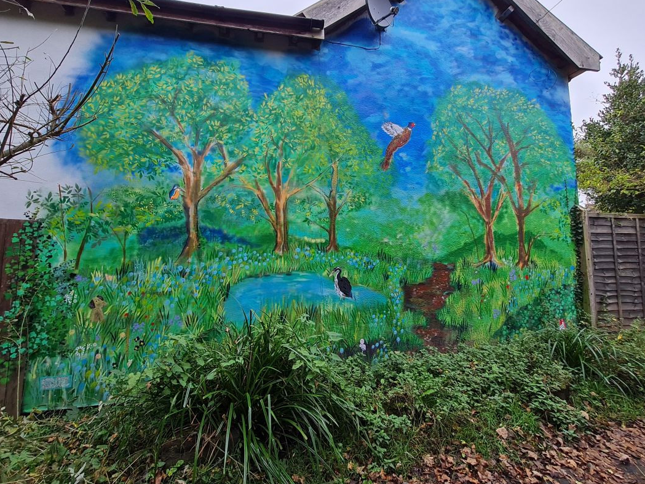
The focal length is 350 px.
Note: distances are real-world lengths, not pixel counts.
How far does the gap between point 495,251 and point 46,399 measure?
6043 mm

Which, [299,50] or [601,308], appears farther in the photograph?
[601,308]

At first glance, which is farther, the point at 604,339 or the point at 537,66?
the point at 537,66

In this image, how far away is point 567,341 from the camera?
4531 mm

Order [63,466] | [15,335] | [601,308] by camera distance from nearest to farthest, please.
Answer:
1. [63,466]
2. [15,335]
3. [601,308]

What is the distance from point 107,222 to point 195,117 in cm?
165

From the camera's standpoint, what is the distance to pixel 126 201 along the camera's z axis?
4.04 m

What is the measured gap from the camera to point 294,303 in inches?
178

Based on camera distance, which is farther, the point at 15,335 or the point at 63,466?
the point at 15,335

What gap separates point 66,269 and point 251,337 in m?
2.35

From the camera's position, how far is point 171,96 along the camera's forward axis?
4245mm

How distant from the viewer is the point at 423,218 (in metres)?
5.11

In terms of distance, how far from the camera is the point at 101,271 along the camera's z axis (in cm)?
393

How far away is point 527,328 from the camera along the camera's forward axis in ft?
17.9

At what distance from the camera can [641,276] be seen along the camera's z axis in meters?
5.95

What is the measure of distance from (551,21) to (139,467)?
8076 mm

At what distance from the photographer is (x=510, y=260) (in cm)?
547

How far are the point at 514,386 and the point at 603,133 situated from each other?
26.5ft

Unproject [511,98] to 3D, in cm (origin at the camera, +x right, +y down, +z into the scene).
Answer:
(316, -241, 562)

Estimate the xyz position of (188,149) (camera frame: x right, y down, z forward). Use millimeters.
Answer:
(-1680, -1166, 4264)

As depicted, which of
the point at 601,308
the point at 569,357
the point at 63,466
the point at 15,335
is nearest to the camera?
the point at 63,466

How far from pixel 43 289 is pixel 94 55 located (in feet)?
9.09

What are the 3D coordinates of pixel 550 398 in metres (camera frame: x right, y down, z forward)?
(2.45, 1.67, 3.84)
